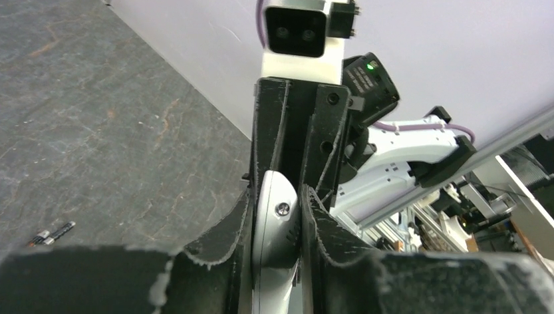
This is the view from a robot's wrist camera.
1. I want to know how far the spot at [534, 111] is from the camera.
I'd say 636 mm.
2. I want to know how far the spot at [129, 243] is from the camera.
I'd say 452 mm.
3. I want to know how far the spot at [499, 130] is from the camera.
I'd say 673 mm.
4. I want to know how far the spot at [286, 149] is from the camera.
I'd say 202 mm.
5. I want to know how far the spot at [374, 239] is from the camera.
I'd say 926 mm.
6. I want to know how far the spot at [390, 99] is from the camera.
I'd say 269 mm.
